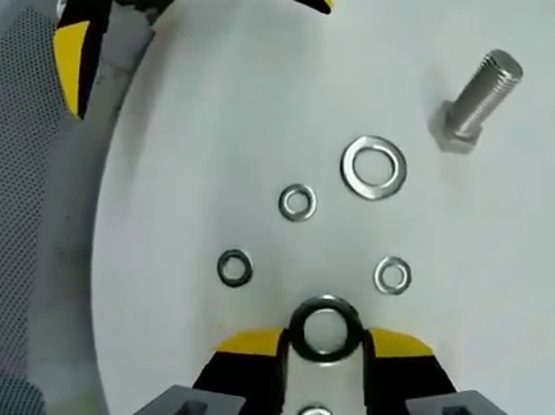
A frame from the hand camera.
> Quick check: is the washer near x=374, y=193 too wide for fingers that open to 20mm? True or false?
True
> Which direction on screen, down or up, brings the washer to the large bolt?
up
